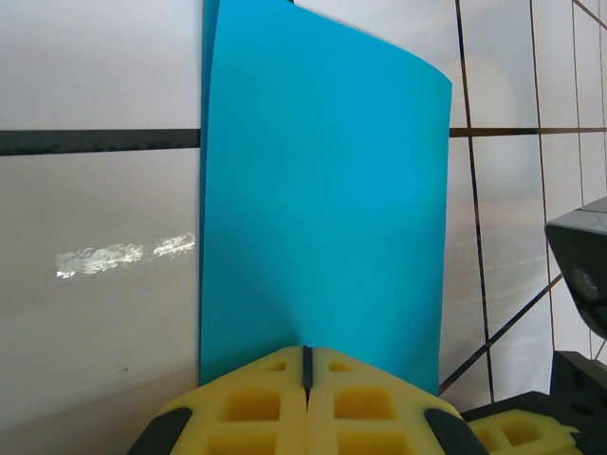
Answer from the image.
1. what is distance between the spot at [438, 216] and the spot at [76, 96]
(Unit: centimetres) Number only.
12.3
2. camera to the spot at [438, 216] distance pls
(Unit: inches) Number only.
5.7
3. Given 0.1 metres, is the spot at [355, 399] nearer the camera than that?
yes
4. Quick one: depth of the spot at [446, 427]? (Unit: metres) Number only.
0.059
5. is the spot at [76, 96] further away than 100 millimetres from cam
no
